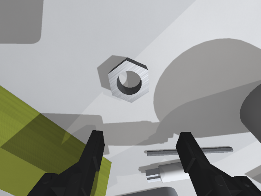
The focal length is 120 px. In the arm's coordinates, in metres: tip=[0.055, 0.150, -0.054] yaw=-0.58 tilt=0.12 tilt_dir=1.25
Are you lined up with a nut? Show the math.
Nut: at (126, 91)
Going straight down, the gripper lands at: (140, 128)
Offset right in the picture: about -0.014 m
Offset up in the picture: about 0.041 m
Picture right, in the arm's axes = (cos(yaw), sin(yaw)) = (cos(-0.58), sin(-0.58)) = (0.836, -0.548)
Picture up, in the arm's axes = (-sin(yaw), cos(yaw)) = (0.548, 0.836)
Move = offset right * picture right + offset up * picture up = -0.014 * (0.836, -0.548) + 0.041 * (0.548, 0.836) = (0.011, 0.042) m
Target = tip + move = (0.055, 0.150) + (0.011, 0.042) = (0.066, 0.192) m
Length of the move = sqrt(0.011^2 + 0.042^2) = 0.043 m
Lined up (within 0.02 m)? 0.043 >= 0.02, so no
